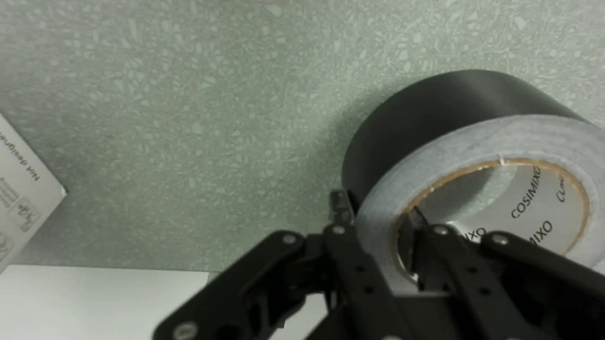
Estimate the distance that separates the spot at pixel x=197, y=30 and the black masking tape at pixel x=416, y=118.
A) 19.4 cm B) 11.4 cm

B

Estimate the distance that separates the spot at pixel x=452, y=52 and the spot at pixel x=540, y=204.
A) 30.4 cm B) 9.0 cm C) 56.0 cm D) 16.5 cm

B

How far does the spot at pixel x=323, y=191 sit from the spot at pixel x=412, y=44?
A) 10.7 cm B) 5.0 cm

A

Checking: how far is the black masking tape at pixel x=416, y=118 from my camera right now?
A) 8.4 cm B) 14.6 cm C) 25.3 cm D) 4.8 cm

B

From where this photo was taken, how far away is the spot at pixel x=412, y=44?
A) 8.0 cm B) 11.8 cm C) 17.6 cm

C

